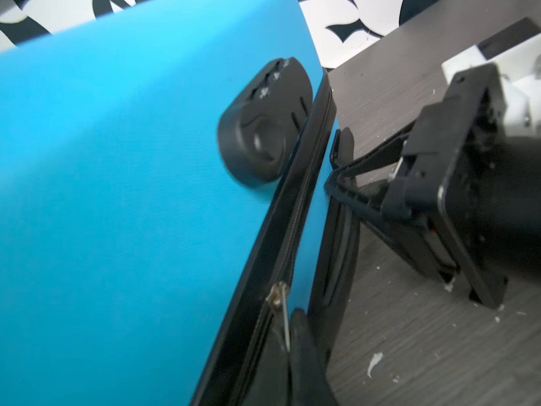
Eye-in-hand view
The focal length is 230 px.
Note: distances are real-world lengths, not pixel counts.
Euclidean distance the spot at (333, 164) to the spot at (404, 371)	138 millimeters.
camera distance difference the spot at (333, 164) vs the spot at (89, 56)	112 millimeters.
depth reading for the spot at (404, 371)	142 millimeters.
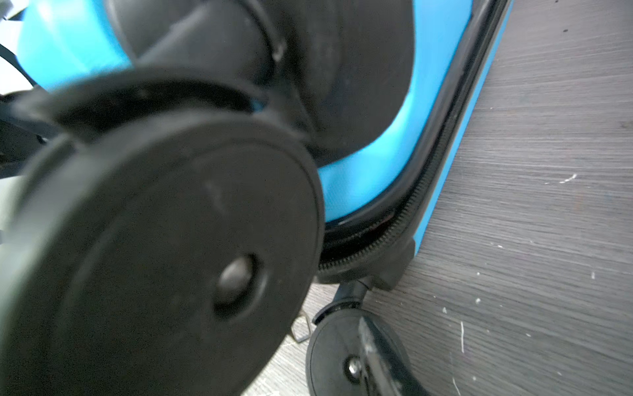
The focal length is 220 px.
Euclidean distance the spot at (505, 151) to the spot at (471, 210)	63 millimeters.
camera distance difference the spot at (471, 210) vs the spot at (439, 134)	83 millimeters.
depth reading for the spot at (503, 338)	133 millimeters.
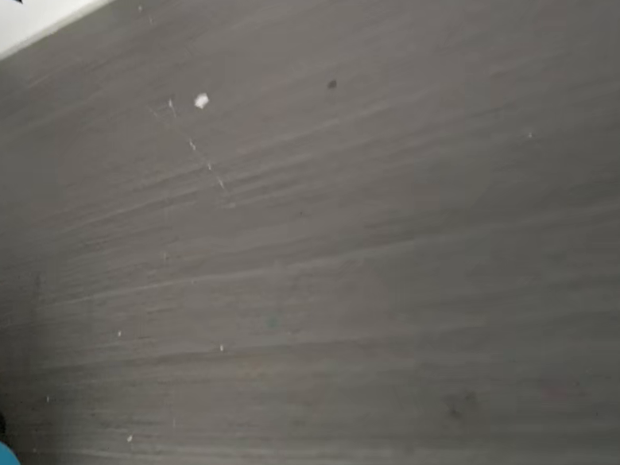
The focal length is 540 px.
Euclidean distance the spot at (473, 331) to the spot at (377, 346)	29 millimeters.
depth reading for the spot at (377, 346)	212 millimeters.
